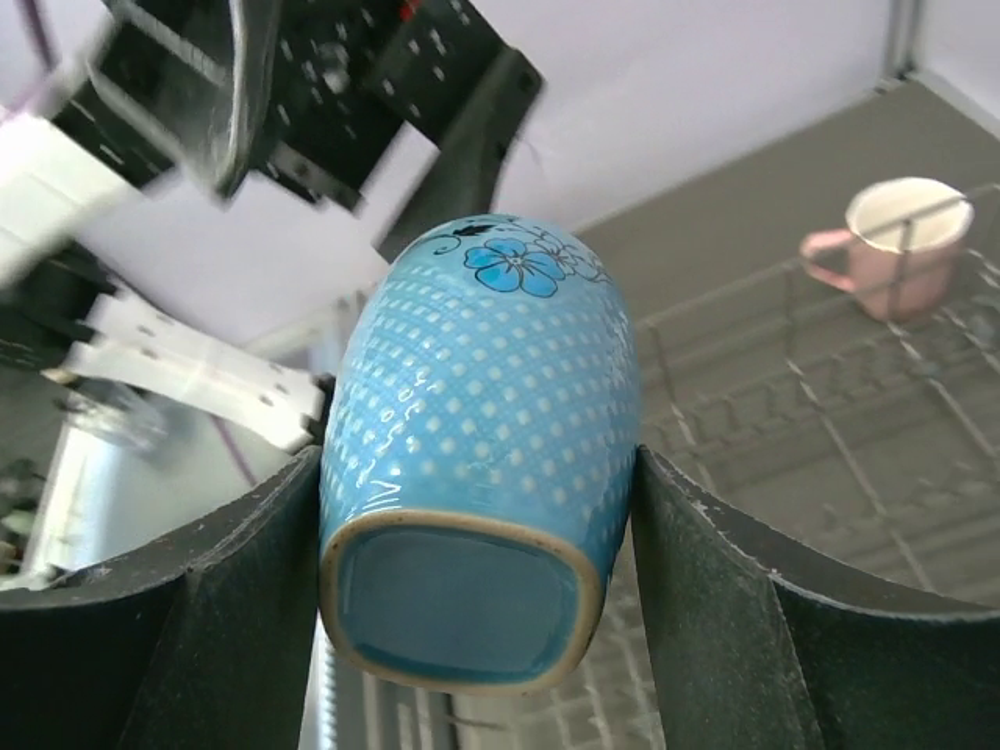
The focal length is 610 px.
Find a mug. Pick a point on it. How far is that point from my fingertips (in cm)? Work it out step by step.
Where the fingertips would meet: pixel (484, 463), depth: about 14.9 cm
Mug: pixel (485, 425), depth: about 10.7 cm
Forward = object depth - fingertip depth = 10.7 - 14.9 = -4.2 cm
Right of the fingertips: about 0.1 cm
Down from the fingertips: about -1.2 cm
Total distance = sqrt(forward^2 + right^2 + down^2) = sqrt((-4.2)^2 + 0.1^2 + (-1.2)^2) = 4.4 cm
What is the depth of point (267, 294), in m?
0.87
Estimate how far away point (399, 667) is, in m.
0.11
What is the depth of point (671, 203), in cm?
75.5
